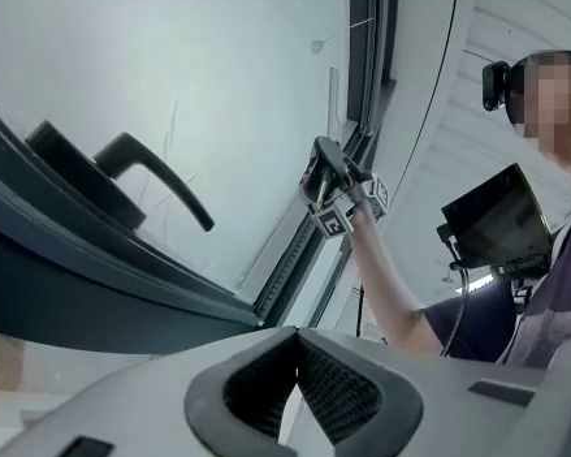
If I'm looking through this camera, how far away is point (x=377, y=162), in meters?
About 1.62 meters.
Tell me the distance from the viewpoint to point (x=390, y=117). (in meters)
Depth: 1.24 meters.
Distance, point (x=429, y=258) to point (x=449, y=294), in meters?
About 1.31 meters.
So which is further, point (x=429, y=258) or point (x=295, y=236)?
Looks like point (x=429, y=258).
How much distance separates the camera from point (x=298, y=268), in meters?
Roughly 0.48 meters.
